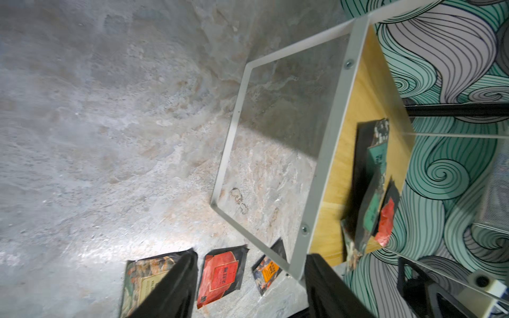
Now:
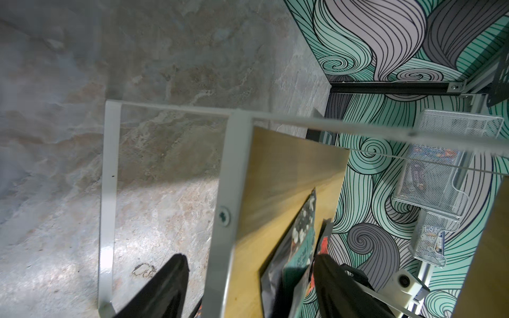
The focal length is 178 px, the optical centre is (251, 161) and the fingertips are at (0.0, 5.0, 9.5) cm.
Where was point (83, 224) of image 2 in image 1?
[219, 136]
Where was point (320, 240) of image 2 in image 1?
[387, 196]
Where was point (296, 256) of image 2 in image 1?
[375, 150]
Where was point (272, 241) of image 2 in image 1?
[364, 114]
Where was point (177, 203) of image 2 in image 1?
[264, 153]
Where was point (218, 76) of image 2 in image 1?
[302, 69]
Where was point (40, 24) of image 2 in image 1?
[232, 19]
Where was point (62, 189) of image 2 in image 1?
[217, 108]
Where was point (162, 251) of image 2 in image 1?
[249, 187]
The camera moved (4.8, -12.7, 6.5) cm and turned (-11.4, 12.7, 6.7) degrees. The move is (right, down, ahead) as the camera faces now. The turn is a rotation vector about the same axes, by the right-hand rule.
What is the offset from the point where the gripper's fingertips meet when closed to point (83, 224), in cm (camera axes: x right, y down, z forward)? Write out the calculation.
Match in image 1: (219, 136)
Lens distortion: small
Without the rotation = (219, 136) rotated by (11.4, -12.7, -6.7) degrees = (168, 102)
Shift in y = 102 - 224 = -122 px
Pixels from centre = 102 - 161 = -59 px
Depth = (focal length × move down - pixels from centre × move ahead) / shift = (178 × (-12.7) - (-59) × 6.5) / (-122) = (-2260.6 - (-383.5)) / (-122) = -1877.1 / (-122) = 15.4 cm
Right of the camera ≈ -14.6 cm
Down from the camera ≈ 5.1 cm
From the fingertips = (right, down, depth) - fingertips = (-14.6, 5.1, 15.4) - (0.0, 5.0, 9.5) = (-14.6, 0.1, 5.9) cm
Would the fingertips close on that exact spot? no
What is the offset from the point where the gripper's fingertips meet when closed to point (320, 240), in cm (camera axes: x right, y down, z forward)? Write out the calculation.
Match in image 1: (387, 196)
Lens distortion: small
Without the rotation = (387, 196) rotated by (11.4, -12.7, -6.7) degrees = (333, 146)
Shift in y = 146 - 240 = -94 px
Pixels from centre = 146 - 161 = -15 px
Depth = (focal length × move down - pixels from centre × move ahead) / shift = (178 × (-12.7) - (-15) × 6.5) / (-94) = (-2260.6 - (-97.5)) / (-94) = -2163.1 / (-94) = 23.0 cm
Right of the camera ≈ 9.0 cm
Down from the camera ≈ 9.5 cm
From the fingertips = (right, down, depth) - fingertips = (9.0, 9.5, 23.0) - (0.0, 5.0, 9.5) = (9.0, 4.5, 13.5) cm
Would the fingertips close on that exact spot? no
